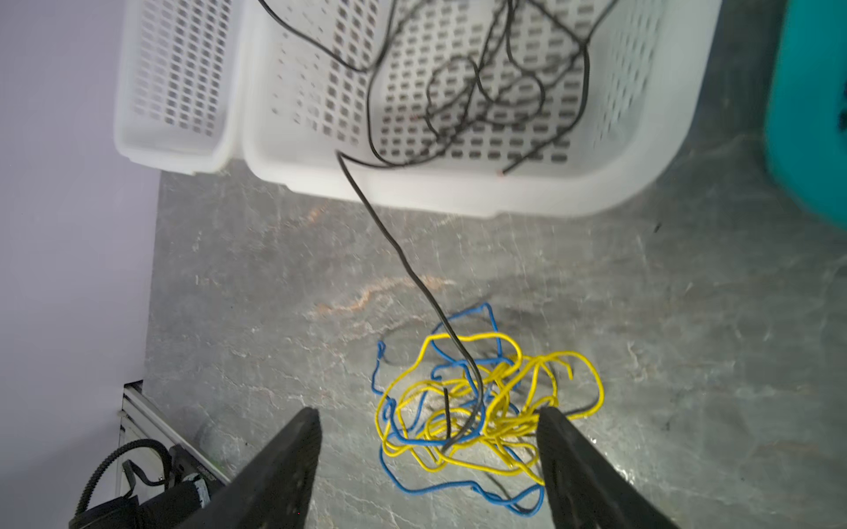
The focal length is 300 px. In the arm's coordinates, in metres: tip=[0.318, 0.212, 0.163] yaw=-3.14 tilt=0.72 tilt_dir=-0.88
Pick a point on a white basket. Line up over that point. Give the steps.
White basket: pixel (304, 107)
Where the gripper would land: (521, 337)
Offset right in the image ≈ -0.155 m
Offset up in the image ≈ 0.173 m
Image right, in the arm's axes = (cos(yaw), sin(yaw)) = (cos(-3.14), sin(-3.14)) = (-1.000, -0.002)
Image up, in the arm's axes = (-sin(yaw), cos(yaw)) = (0.002, -1.000)
Move = offset right × image right + offset up × image up = -0.155 × (-1.000, -0.002) + 0.173 × (0.002, -1.000) = (0.155, -0.173) m
Goal = tip + move = (0.318, 0.212) + (0.155, -0.173) = (0.473, 0.039) m
Distance to move = √(0.155² + (-0.173)²) = 0.232 m
Lined up to begin with (within 0.02 m)? 0.232 ≥ 0.02, so no
